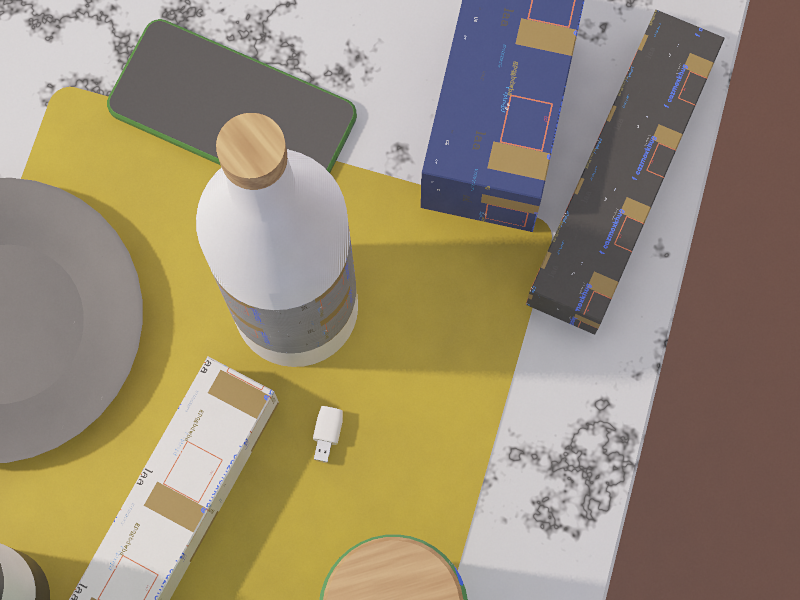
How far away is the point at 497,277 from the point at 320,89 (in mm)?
162

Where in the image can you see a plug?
(327, 432)

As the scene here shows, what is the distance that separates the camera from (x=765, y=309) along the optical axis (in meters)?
1.864

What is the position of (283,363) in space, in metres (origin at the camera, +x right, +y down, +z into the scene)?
(-0.070, 0.038, 0.999)

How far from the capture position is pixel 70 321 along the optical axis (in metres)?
1.009

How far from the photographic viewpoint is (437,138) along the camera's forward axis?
3.167 ft

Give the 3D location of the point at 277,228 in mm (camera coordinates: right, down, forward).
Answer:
(-58, -34, 787)

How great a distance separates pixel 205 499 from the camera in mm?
947

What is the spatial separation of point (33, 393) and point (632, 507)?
95.7 centimetres

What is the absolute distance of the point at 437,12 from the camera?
1.061 m

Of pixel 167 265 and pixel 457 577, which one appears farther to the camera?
pixel 167 265

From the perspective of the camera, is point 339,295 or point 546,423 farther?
point 546,423

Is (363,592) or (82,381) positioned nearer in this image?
(363,592)

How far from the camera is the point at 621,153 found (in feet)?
3.277

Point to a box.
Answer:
(500,110)

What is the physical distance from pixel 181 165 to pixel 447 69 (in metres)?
0.183

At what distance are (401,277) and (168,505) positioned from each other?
0.657ft

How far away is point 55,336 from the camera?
1007 mm

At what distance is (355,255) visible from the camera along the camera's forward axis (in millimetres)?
1023
